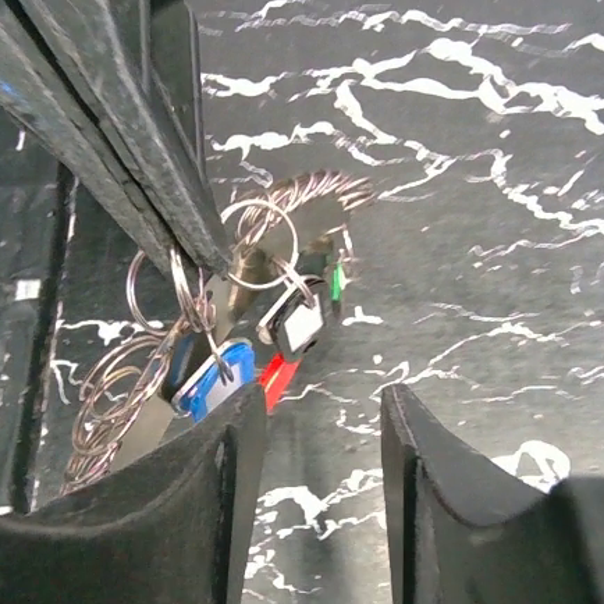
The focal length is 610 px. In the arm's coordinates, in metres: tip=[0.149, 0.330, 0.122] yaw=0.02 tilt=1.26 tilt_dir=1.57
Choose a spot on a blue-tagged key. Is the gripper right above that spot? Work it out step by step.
Blue-tagged key: at (192, 400)
Going straight down, the gripper lands at: (313, 462)
Offset right in the picture ≈ -0.030 m
Offset up in the picture ≈ -0.002 m
Picture right, in the arm's axes = (cos(yaw), sin(yaw)) = (cos(0.02), sin(0.02)) = (1.000, 0.020)
Picture up, in the arm's axes = (-sin(yaw), cos(yaw)) = (-0.020, 1.000)
Move = offset right × picture right + offset up × picture up = -0.030 × (1.000, 0.020) + (-0.002) × (-0.020, 1.000) = (-0.030, -0.003) m
New position = tip + move = (0.149, 0.330) + (-0.030, -0.003) = (0.119, 0.327) m
Distance to move = √((-0.030)² + (-0.003)²) = 0.030 m
Lined up (within 0.02 m)? 0.030 ≥ 0.02, so no
